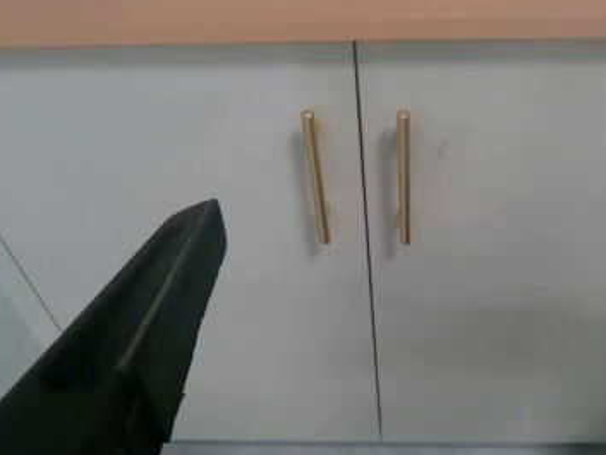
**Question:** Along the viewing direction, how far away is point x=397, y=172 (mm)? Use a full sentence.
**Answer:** Point x=397, y=172 appears at a camera distance of 481 millimeters.

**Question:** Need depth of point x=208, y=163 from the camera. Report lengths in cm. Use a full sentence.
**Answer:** The range from the camera to point x=208, y=163 is 52.1 centimeters.

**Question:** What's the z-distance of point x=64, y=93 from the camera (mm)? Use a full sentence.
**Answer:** The distance between the lens and point x=64, y=93 is 488 millimeters.

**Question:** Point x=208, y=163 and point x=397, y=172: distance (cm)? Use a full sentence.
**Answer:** Point x=208, y=163 and point x=397, y=172 sit about 16.9 centimeters from each other.

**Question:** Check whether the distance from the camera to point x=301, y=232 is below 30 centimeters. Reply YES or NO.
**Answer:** NO.

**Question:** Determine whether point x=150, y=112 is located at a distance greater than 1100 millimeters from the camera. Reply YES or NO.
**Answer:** NO.

